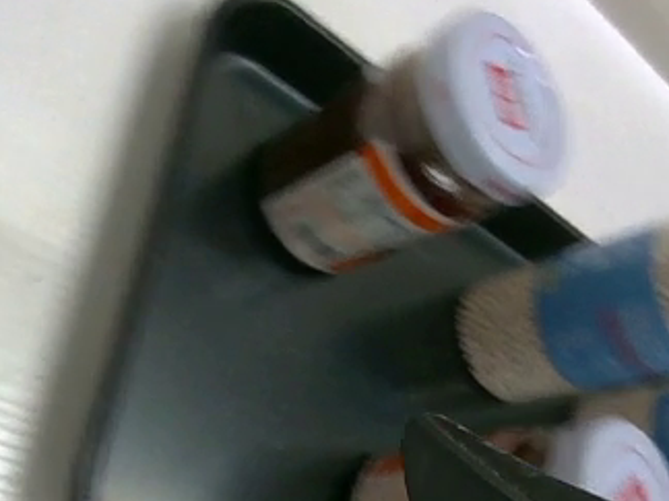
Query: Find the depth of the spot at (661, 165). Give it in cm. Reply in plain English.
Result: That's 60.1 centimeters.
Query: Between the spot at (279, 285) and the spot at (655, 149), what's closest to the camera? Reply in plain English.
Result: The spot at (279, 285) is the nearer one.
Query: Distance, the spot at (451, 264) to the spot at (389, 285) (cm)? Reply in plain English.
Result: Close to 4.8 centimeters.
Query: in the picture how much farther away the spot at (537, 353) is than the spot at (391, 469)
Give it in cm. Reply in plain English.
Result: That's about 6.3 centimeters.
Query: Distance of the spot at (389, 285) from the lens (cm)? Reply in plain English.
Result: 35.7 centimeters.
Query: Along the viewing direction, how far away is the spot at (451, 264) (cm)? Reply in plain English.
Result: I'd say 39.3 centimeters.
